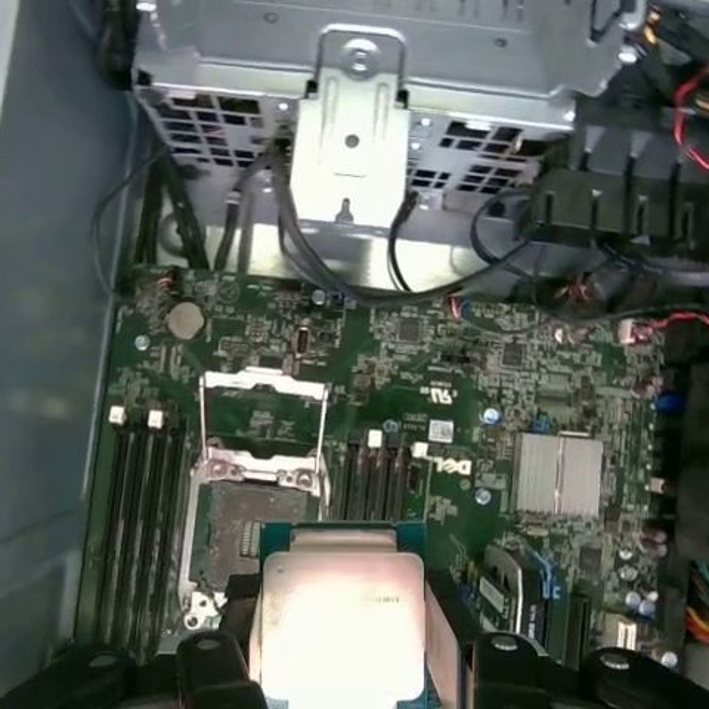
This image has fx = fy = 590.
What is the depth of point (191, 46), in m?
0.244
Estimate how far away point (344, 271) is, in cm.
34.2
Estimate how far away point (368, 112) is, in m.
0.249
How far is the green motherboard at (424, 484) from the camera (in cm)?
32.2
